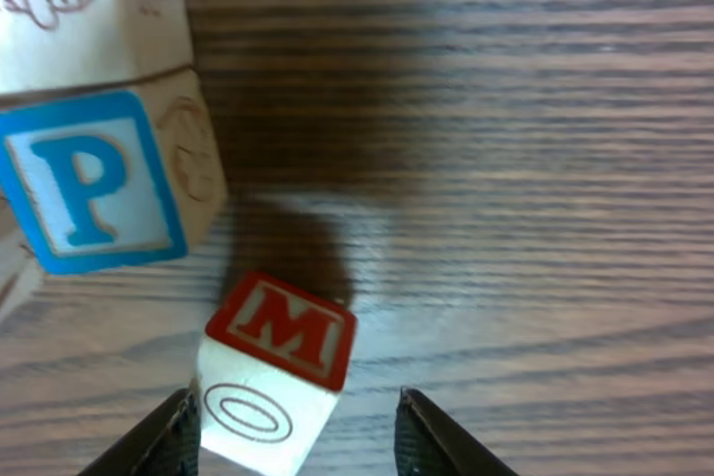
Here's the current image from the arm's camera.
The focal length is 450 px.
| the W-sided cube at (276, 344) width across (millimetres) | 29 |
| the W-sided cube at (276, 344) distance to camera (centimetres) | 9.3 |
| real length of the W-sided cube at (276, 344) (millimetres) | 41 |
